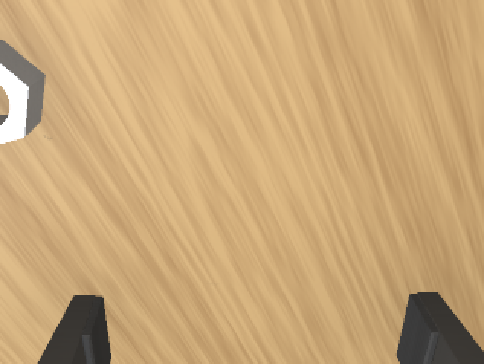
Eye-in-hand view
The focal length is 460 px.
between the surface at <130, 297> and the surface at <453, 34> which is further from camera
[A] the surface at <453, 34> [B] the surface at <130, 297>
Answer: B
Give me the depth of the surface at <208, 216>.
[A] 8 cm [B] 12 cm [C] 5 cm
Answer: B
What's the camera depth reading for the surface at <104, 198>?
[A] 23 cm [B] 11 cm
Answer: B
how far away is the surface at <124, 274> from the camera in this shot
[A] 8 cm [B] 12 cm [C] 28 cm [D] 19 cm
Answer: B
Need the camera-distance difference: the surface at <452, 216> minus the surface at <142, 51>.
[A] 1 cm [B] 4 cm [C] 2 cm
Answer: C
